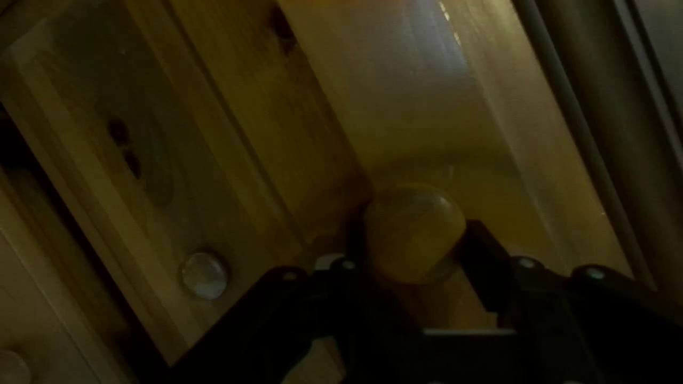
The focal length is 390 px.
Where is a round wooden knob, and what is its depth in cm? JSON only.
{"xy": [413, 219], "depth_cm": 16.6}
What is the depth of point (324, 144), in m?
0.185
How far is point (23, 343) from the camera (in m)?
0.390
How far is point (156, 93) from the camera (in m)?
0.331
